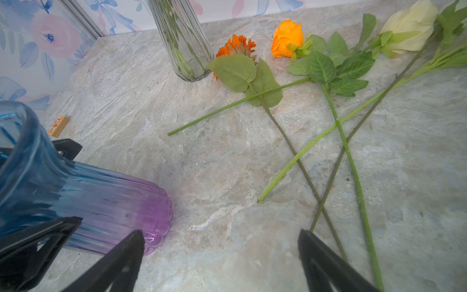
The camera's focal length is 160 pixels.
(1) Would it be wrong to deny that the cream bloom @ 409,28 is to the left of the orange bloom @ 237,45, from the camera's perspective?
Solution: no
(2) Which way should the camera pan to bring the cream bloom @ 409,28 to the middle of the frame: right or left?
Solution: right
